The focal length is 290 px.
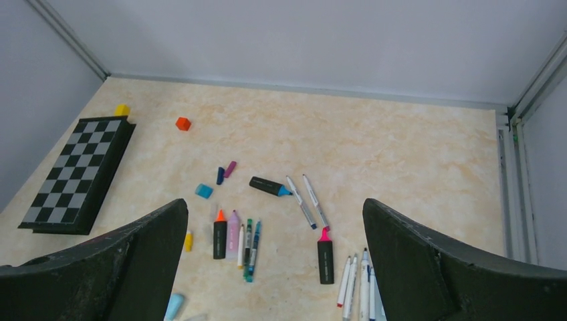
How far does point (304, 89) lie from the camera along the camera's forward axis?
75.6cm

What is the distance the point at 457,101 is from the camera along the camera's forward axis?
65.3 centimetres

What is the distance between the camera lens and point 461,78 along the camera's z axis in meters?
0.615

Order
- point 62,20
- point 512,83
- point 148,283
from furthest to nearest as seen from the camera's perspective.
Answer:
1. point 62,20
2. point 512,83
3. point 148,283

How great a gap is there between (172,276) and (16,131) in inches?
37.69

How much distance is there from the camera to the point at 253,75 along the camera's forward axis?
31.00 inches

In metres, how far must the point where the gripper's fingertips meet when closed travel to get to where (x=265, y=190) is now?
0.464

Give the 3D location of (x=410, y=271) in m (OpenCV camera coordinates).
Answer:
(0.042, 0.036, 0.094)

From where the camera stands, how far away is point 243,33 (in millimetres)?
679

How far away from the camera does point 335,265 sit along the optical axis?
0.516m

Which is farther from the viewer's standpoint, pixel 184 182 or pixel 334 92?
pixel 334 92

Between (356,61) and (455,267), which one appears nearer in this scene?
(455,267)

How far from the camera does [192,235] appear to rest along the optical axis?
1.962 ft

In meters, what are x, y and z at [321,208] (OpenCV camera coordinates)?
(0.075, 0.091, 0.577)

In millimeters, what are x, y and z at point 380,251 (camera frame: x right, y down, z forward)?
(41, 38, 123)

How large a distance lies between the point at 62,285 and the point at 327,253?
49.0 centimetres

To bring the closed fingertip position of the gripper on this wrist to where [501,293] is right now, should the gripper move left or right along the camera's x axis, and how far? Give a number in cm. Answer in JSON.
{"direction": "right", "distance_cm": 4.7}

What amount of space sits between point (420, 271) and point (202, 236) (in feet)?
1.832

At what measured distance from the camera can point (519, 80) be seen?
22.87 inches

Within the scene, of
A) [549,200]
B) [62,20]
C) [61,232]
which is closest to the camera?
[549,200]

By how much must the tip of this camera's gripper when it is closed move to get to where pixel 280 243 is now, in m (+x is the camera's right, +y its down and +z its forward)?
(-0.002, 0.135, 0.406)

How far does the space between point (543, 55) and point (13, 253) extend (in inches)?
46.30

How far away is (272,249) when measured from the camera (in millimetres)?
553

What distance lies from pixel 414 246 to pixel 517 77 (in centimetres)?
67.7

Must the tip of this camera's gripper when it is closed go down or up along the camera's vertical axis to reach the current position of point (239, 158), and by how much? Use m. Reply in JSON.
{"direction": "up", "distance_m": 0.031}

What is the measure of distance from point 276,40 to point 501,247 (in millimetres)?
604

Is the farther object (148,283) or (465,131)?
(465,131)
